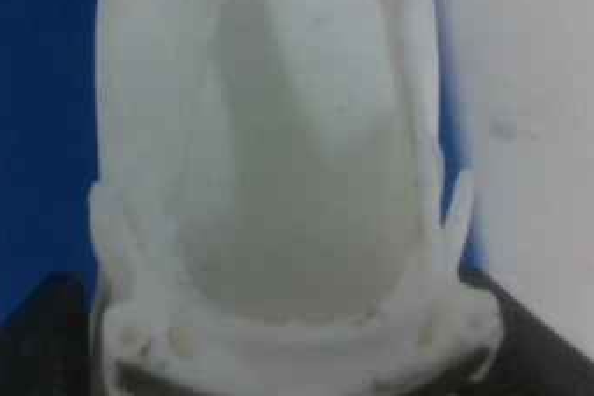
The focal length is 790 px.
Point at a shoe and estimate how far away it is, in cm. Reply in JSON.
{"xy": [296, 333], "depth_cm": 11.6}
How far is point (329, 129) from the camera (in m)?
0.13
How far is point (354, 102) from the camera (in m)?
0.13
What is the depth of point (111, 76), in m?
0.14
